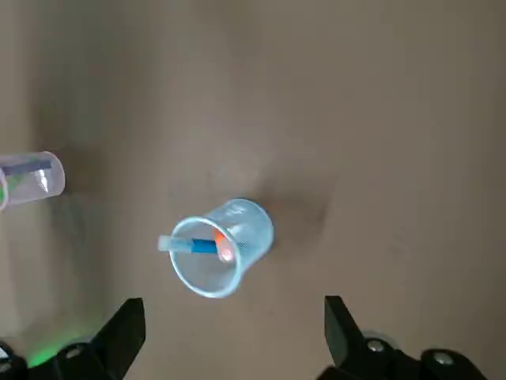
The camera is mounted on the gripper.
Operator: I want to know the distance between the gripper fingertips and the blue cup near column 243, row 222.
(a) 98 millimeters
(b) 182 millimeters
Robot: b
